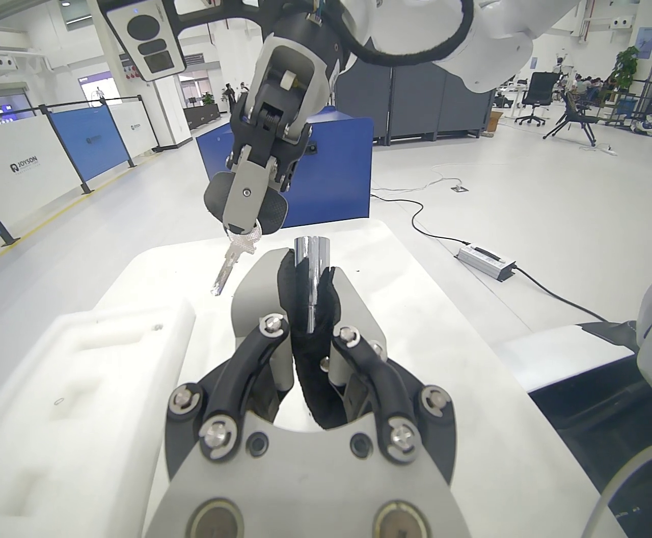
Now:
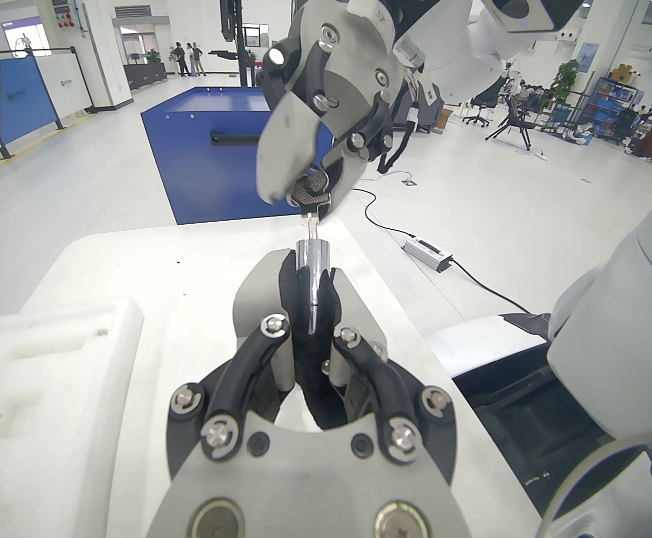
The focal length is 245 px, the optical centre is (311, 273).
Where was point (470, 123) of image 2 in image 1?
[524, 123]
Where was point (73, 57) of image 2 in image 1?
[140, 104]
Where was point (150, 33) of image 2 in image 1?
[204, 78]
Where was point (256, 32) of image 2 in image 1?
hidden
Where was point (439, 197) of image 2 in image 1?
[495, 202]
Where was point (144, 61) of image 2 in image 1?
[201, 103]
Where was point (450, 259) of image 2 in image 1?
[513, 266]
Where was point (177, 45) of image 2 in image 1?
[227, 86]
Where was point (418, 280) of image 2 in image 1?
[476, 291]
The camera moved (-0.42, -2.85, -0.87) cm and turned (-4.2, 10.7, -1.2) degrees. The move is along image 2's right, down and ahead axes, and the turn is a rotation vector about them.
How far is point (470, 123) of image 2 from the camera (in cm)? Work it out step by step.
In image 1: (524, 123)
Lens distortion: too large to triangulate
Depth by eye: about 518.7 cm
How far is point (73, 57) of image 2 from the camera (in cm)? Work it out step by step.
In image 1: (140, 104)
Lens distortion: too large to triangulate
Depth by eye: about 373.6 cm
